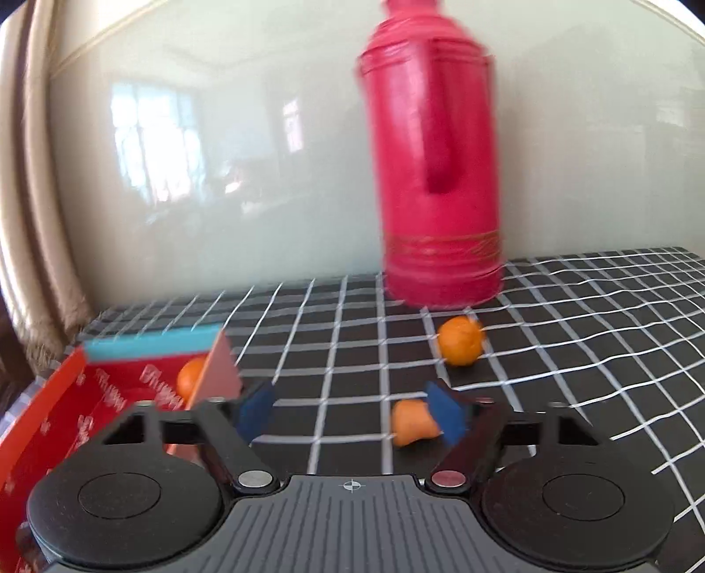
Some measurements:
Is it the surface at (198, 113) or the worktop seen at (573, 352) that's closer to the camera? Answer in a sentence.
When the surface at (198, 113) and the worktop seen at (573, 352) are compared by distance to the camera, the closer is the worktop seen at (573, 352).
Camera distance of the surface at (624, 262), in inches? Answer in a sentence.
The distance from the camera to the surface at (624, 262) is 14.8 in.
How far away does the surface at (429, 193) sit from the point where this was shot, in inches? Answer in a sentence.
From where the picture was taken, the surface at (429, 193) is about 11.5 in away.
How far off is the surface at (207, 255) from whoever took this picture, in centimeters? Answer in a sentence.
The distance between the lens and the surface at (207, 255) is 48.0 cm.
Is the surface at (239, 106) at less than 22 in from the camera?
yes
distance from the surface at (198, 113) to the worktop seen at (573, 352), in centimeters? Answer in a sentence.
The surface at (198, 113) and the worktop seen at (573, 352) are 55.5 cm apart.
